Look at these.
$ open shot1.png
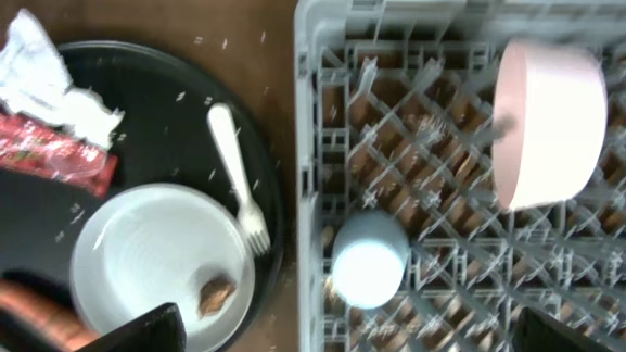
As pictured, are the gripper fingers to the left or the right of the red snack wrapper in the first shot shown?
right
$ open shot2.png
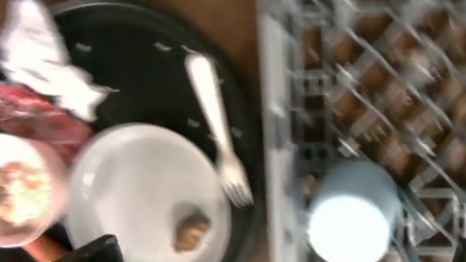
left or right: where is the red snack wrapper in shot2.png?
left
